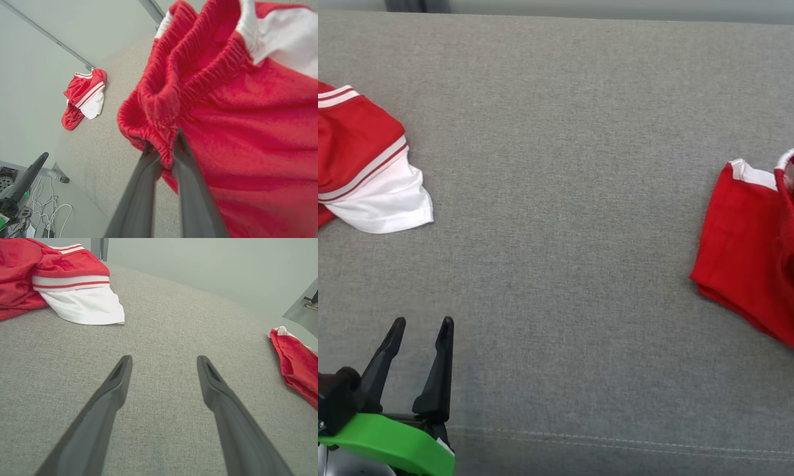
Estimate the camera's range to the spot at (88, 64). Answer in centimetres. Digits only. Answer: 134
How far is the spot at (50, 190) to the spot at (21, 87) in centimetres? Digits only. Answer: 78
What's the depth of the spot at (21, 87) in this frame in centimetres? Digits only. Answer: 104
How distant is the spot at (90, 29) from the spot at (101, 26) in centimetres? Digits only. Answer: 9
Please tell me the depth of the spot at (47, 130) as seen from the camera. Answer in centimetres. Digits only. Answer: 116
closest to cam between the spot at (90, 29) and the spot at (50, 190)? Answer: spot at (90, 29)
Estimate how far from the lens the spot at (101, 26) is. Answer in centimetres. Digits only. Answer: 89
